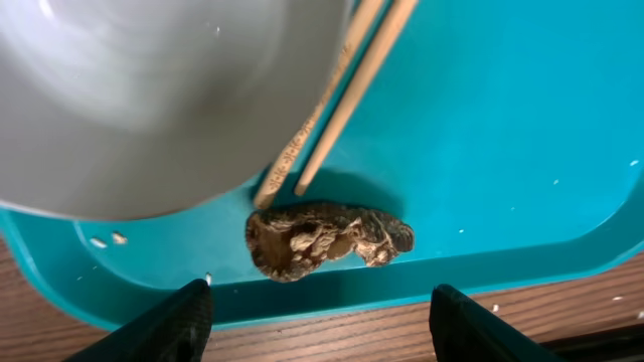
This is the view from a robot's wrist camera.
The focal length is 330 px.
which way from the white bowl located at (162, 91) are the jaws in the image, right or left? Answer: right
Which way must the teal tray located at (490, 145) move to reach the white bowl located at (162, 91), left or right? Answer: left
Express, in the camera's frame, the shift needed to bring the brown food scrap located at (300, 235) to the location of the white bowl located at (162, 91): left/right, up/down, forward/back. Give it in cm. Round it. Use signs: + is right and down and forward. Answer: -5, -5, -1
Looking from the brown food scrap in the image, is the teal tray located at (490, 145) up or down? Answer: up
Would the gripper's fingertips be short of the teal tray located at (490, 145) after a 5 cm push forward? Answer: Yes.
